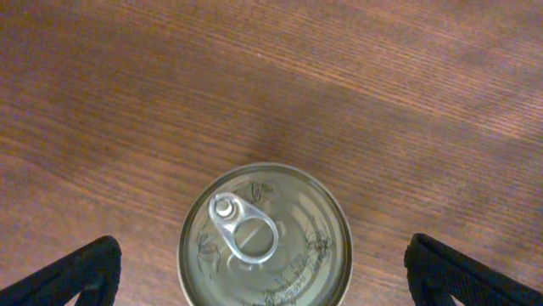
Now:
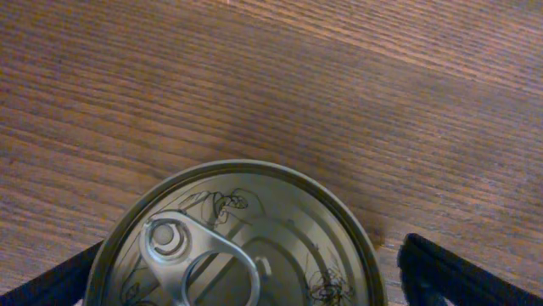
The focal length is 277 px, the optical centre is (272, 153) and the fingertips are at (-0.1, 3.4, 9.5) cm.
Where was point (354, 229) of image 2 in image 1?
[338, 211]
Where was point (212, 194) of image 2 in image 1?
[251, 183]
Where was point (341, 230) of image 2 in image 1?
[330, 210]
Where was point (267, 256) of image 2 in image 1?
[283, 222]
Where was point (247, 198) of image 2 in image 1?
[272, 187]
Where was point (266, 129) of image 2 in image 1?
[283, 144]
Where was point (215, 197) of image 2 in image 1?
[253, 185]
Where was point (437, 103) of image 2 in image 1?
[403, 129]
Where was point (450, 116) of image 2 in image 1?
[412, 139]
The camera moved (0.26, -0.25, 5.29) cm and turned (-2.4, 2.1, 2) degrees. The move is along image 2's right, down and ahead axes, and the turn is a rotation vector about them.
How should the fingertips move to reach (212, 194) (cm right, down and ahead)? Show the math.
Match in image 1: (251, 183)
Lens distortion: small
Without the rotation = (251, 183) rotated by (2.4, -2.1, -2) degrees = (242, 172)
Shift in x = 242 − 212 = 30 px
Pixels from centre = 242 − 272 = -30 px
Depth = (focal length × move right − pixels from centre × move ahead) / shift = (277 × 0.26 − (-30) × 5.29) / 30 = (72.02 − (-158.7)) / 30 = 230.72 / 30 = 7.7 cm
Right of the camera = (x − centre x) × depth / focal length = (212 − 272) × 7.7 / 277 = -1.7 cm
Down from the camera = (y − centre y) × depth / focal length = (194 − 153) × 7.7 / 277 = 1.1 cm
Offset = (right, down, depth) − fingertips = (-1.7, 1.1, 7.7) − (-0.1, 3.4, 9.5) = (-1.6, -2.3, -1.8) cm
Would closing now pinch that exact spot? no
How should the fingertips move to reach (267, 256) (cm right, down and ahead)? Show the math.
Match in image 1: (283, 222)
Lens distortion: small
Without the rotation = (283, 222) rotated by (2.4, -2.1, -2) degrees = (275, 209)
Shift in y = 209 − 256 = -47 px
Pixels from centre = 209 − 153 = 56 px
Depth = (focal length × move down − pixels from centre × move ahead) / shift = (277 × (-0.25) − 56 × 5.29) / (-47) = (-69.25 − 296.24) / (-47) = -365.49 / (-47) = 7.8 cm
Right of the camera = (x − centre x) × depth / focal length = (267 − 272) × 7.8 / 277 = -0.1 cm
Down from the camera = (y − centre y) × depth / focal length = (256 − 153) × 7.8 / 277 = 2.9 cm
Offset = (right, down, depth) − fingertips = (-0.1, 2.9, 7.8) − (-0.1, 3.4, 9.5) = (0.0, -0.5, -1.7) cm
Would closing now pinch that exact spot? maybe
